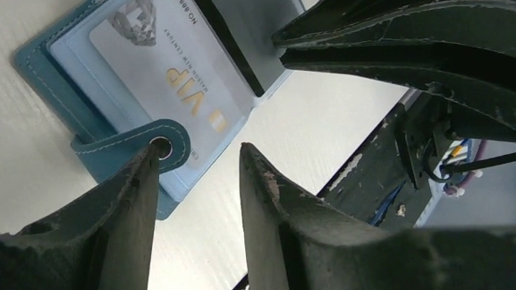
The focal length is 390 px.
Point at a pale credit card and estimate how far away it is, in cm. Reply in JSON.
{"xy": [156, 42], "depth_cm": 17.9}
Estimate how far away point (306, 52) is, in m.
0.20
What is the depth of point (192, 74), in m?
0.19
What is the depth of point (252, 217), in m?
0.10
